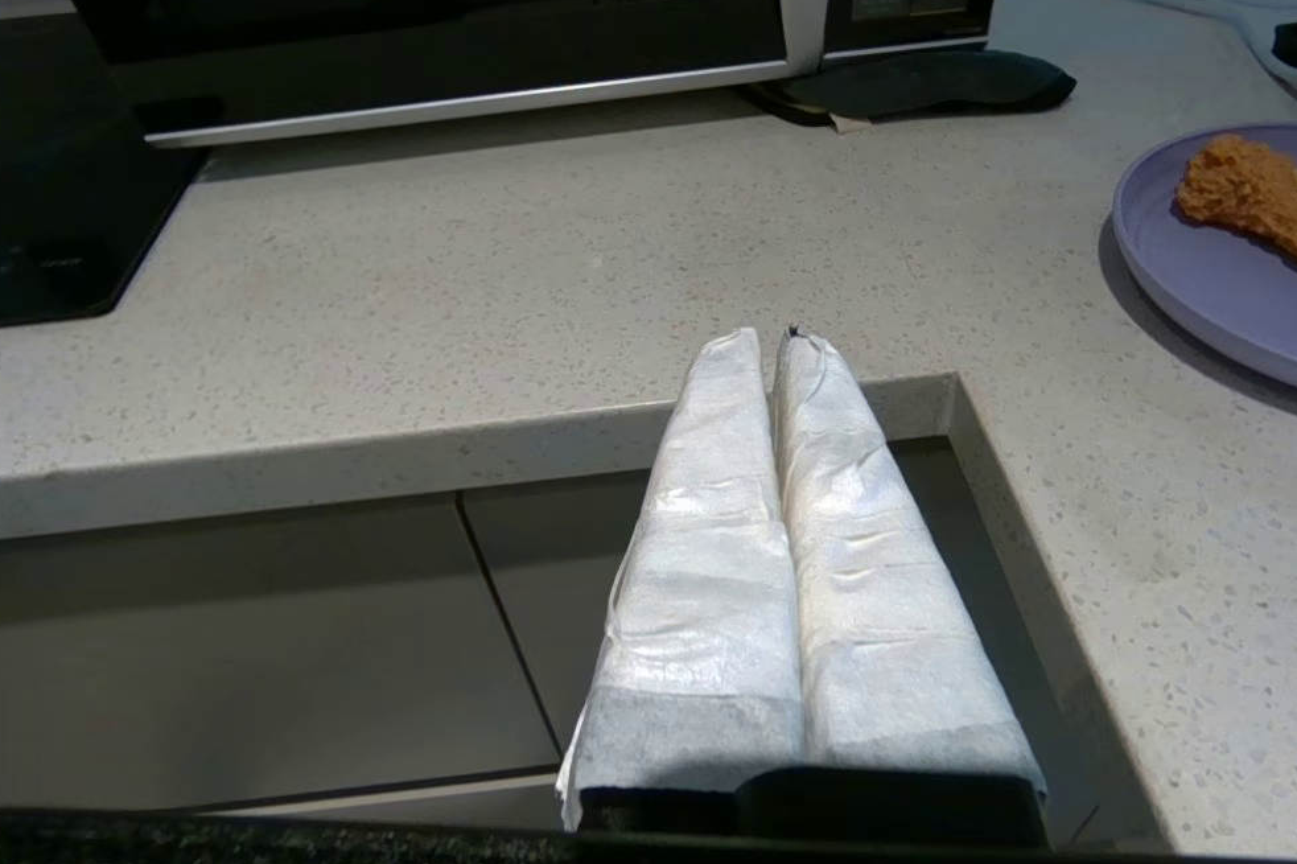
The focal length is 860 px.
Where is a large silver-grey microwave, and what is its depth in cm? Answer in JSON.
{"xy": [427, 21], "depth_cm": 44.8}
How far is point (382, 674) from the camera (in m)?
0.471
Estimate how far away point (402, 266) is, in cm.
42.8
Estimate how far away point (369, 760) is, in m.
0.531
